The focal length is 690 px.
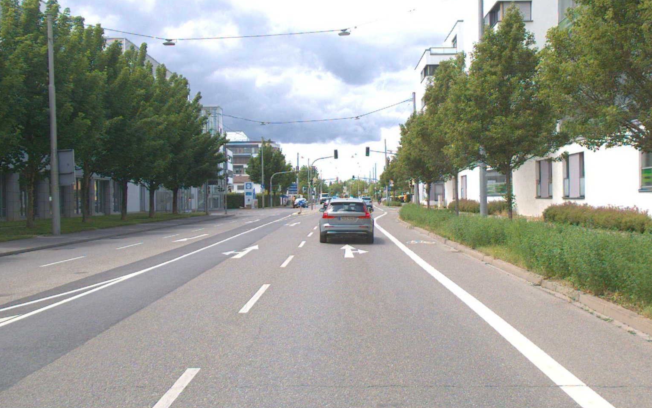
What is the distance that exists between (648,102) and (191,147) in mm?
46596

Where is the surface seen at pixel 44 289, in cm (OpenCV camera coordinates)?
(-502, 146, 1254)

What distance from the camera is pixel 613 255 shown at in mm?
9456

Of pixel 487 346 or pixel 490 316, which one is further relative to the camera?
pixel 490 316

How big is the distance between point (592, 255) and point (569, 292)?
2.51 ft

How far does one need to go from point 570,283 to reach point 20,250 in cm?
1954

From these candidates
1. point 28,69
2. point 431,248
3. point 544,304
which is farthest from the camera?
point 28,69

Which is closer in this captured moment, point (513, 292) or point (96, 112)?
point (513, 292)

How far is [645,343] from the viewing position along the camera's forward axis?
7.06 metres

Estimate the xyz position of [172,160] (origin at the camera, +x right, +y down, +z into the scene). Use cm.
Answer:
(-1227, -333, 5599)

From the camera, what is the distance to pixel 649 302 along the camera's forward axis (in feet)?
27.6

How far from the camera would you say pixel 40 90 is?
35369 mm

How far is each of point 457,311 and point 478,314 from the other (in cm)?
34

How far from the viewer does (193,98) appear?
66.4 meters

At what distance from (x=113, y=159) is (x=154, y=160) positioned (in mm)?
9093

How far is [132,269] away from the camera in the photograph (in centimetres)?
1543

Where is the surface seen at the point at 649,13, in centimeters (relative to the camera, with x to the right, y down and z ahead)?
(489, -275, 1024)

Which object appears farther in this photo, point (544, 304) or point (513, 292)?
point (513, 292)

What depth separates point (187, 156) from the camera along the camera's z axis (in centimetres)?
5911

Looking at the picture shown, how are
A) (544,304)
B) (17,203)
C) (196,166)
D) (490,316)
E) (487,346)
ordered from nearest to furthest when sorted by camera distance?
(487,346), (490,316), (544,304), (17,203), (196,166)

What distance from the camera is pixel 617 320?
8369 mm

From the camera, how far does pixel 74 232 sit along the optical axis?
33.9m

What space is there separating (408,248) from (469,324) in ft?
37.9
